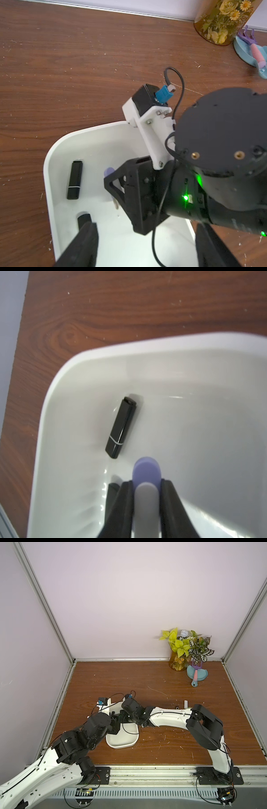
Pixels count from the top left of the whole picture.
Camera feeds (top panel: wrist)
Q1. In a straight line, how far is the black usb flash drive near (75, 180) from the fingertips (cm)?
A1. 22.5

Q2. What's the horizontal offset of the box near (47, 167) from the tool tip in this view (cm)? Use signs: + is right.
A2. -12.7

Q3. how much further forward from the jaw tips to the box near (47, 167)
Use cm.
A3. 11.4

